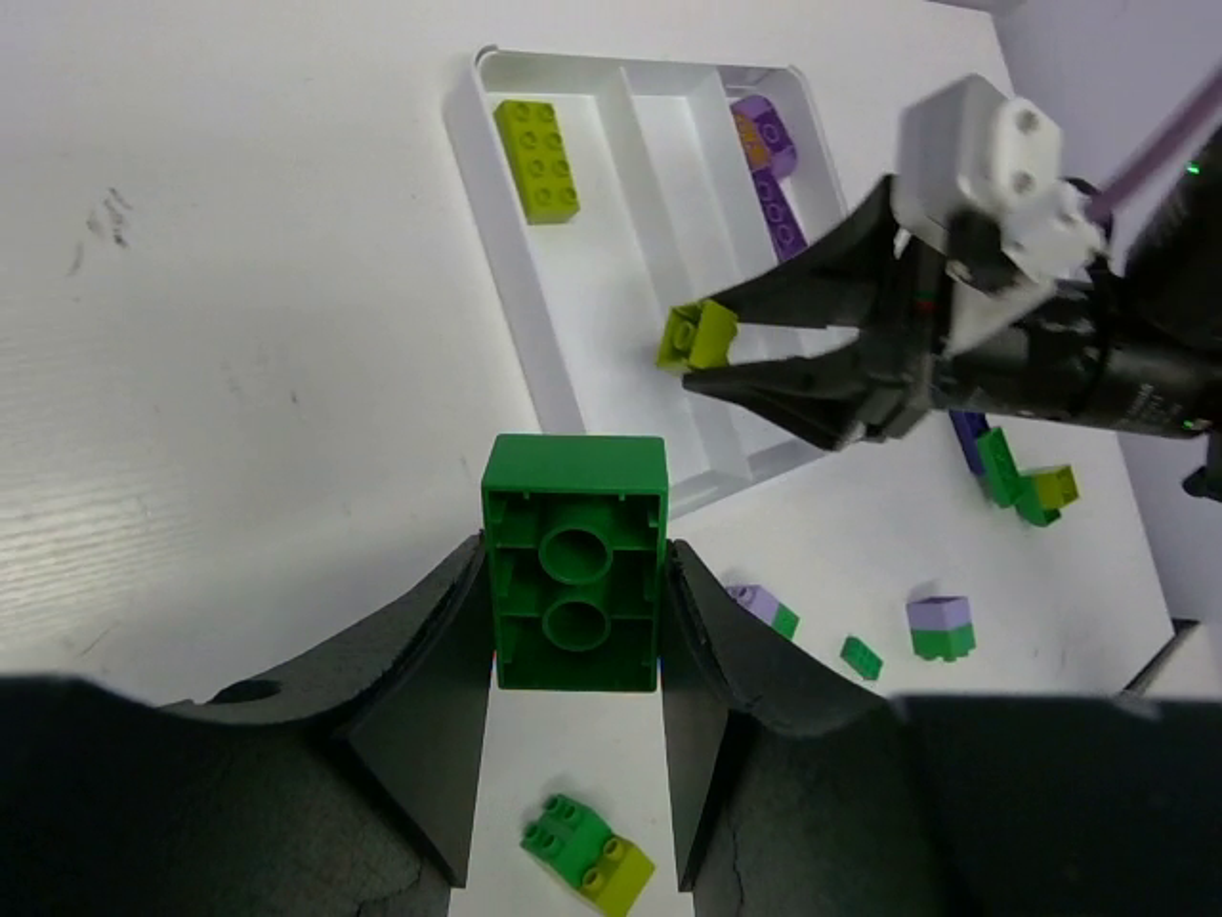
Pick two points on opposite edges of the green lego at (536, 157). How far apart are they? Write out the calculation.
Physical size ≈ 6.7 cm
Endpoints: (521, 100), (553, 222)
Apparent size = sqrt((553 - 521)^2 + (222 - 100)^2) = 126 px
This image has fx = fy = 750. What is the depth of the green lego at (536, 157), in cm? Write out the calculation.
Distance from the camera = focal length * physical size / apparent size = 750 * 6.7 / 126 = 39.9 cm
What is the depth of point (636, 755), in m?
0.413
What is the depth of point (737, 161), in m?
0.488
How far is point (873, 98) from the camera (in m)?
0.640
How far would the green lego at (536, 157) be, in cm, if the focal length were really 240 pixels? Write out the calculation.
Distance from the camera = focal length * physical size / apparent size = 240 * 6.7 / 126 = 12.8 cm
